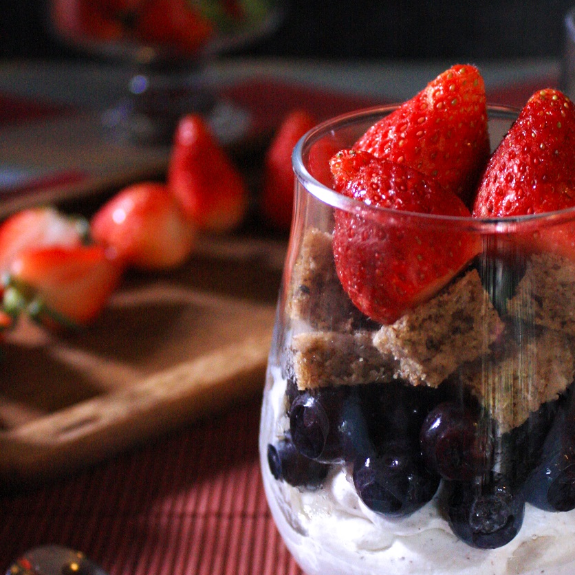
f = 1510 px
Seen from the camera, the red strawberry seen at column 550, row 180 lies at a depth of 31.7 cm.
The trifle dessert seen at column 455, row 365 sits 30.7 cm from the camera.
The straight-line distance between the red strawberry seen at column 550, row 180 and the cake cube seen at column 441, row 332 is 4.1 cm.
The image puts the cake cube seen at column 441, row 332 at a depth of 30.6 cm.
